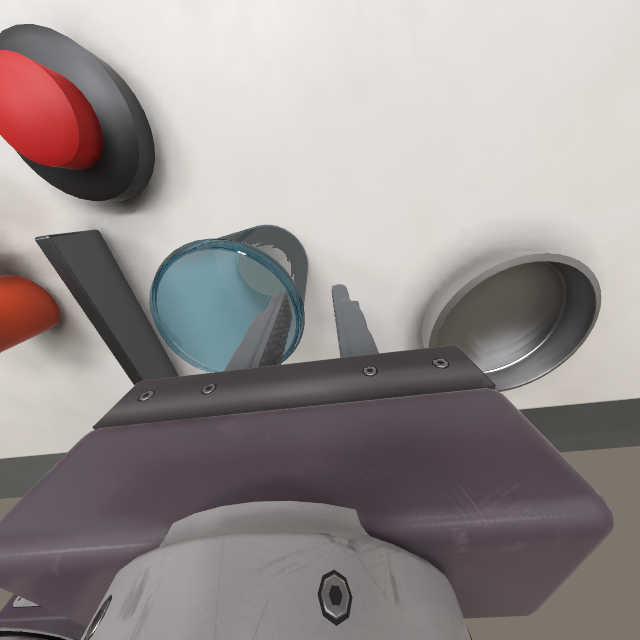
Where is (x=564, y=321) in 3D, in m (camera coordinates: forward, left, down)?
(0.294, -0.316, 0.002)

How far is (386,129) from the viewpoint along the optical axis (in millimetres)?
213

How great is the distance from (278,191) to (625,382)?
58.4cm

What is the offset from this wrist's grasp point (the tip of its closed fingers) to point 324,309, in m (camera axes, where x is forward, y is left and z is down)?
(0.113, -0.013, 0.001)

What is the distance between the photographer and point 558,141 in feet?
0.713

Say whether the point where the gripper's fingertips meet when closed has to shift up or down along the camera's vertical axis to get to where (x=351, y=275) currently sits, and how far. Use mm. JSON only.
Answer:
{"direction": "up", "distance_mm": 40}

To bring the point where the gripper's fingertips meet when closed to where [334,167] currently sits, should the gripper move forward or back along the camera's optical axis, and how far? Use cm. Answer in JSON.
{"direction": "forward", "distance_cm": 4.2}

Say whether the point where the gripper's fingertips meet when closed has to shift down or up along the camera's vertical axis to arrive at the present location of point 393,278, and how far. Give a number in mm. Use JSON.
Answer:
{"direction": "up", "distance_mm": 37}

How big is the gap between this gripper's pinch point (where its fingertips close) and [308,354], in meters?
0.160

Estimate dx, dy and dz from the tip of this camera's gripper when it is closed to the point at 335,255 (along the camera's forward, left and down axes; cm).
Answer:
(8.1, -2.5, -6.1)

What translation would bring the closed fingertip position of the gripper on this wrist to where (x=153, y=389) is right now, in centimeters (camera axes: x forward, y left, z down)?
(-11.0, 4.8, 3.7)

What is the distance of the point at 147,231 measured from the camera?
0.254 m

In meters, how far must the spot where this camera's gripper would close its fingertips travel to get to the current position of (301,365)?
0.113

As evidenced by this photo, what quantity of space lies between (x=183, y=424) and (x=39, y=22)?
0.348 m

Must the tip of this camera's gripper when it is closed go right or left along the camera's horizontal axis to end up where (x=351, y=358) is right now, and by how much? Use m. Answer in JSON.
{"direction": "right", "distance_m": 0.018}

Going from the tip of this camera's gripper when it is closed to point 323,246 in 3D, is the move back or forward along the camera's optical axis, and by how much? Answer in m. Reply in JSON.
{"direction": "forward", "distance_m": 0.076}

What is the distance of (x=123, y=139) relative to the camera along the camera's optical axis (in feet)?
0.638

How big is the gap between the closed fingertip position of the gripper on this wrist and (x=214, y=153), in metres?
0.180

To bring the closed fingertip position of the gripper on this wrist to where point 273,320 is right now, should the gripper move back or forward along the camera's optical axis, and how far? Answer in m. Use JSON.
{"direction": "back", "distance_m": 0.049}

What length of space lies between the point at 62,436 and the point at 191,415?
1.934ft
